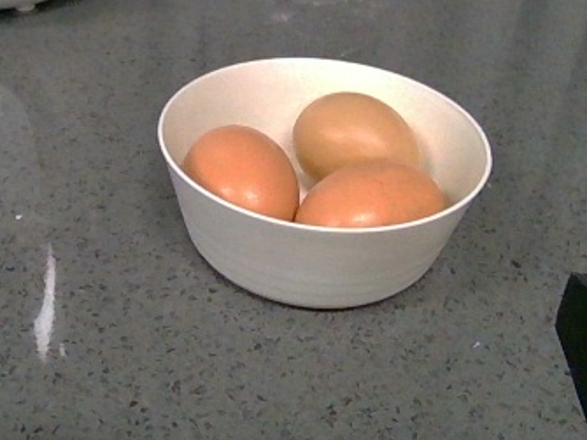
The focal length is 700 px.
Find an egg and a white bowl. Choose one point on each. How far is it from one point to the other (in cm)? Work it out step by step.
Egg: at (233, 162), depth ≈ 24.6 cm
White bowl: at (297, 265), depth ≈ 21.9 cm
Offset in the image plane ≈ 3.7 cm
Depth offset = 24.6 - 21.9 = 2.7 cm
Straight-line distance = √(offset in the image plane² + depth offset²) = √(3.7² + 2.7²) = 4.6 cm
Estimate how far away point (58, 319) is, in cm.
23.5
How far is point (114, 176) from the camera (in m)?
0.31
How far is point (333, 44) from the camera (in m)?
0.44
